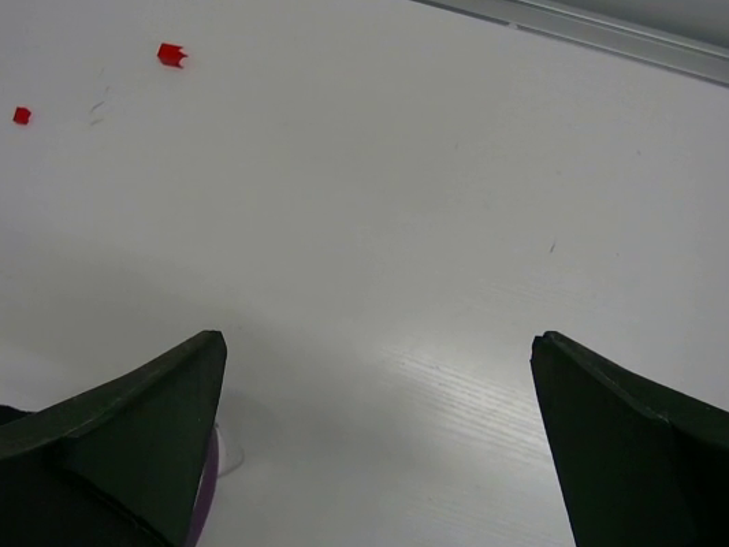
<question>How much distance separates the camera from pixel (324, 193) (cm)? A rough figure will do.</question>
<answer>51cm</answer>
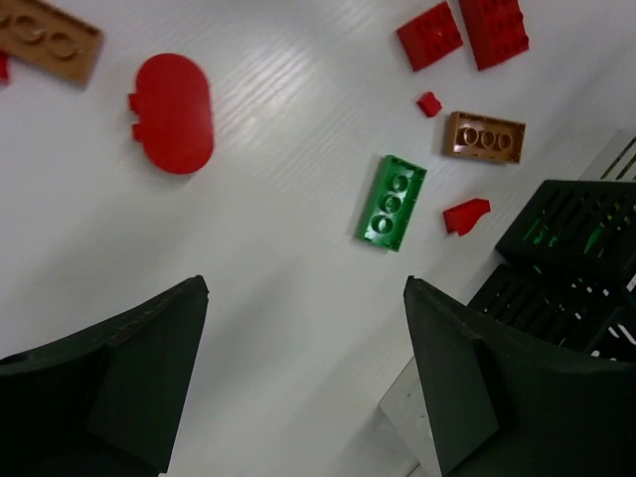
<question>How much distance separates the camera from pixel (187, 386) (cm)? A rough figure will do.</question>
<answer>13cm</answer>
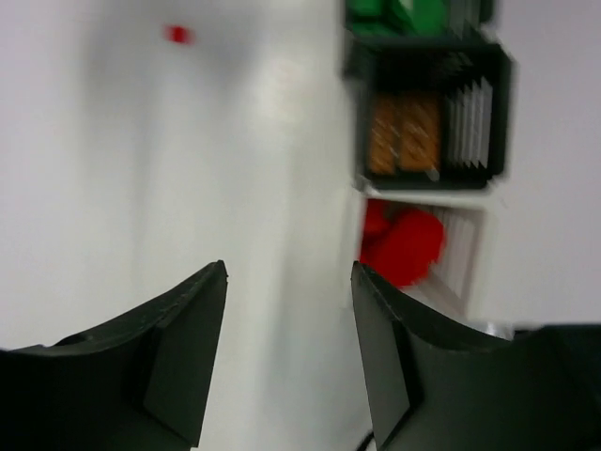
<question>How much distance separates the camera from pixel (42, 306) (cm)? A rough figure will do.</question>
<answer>35cm</answer>
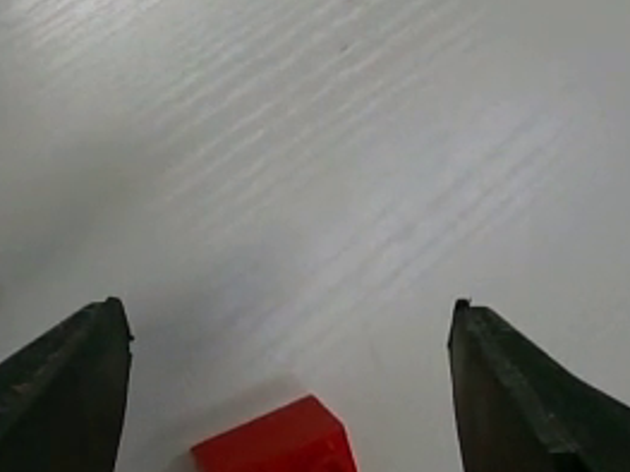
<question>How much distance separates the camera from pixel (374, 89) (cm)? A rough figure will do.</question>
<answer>21cm</answer>
